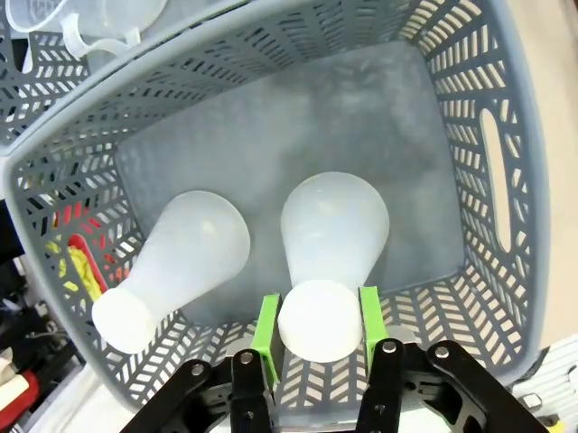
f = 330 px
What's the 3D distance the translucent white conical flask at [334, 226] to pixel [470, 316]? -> Approximately 5.0in.
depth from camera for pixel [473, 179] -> Around 7.7in.
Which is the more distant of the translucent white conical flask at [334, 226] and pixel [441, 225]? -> Pixel [441, 225] is the more distant one.
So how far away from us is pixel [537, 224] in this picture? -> About 4.8in.
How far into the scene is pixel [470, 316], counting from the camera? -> The depth is 8.3in.
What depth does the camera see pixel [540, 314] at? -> It's 5.2in away.
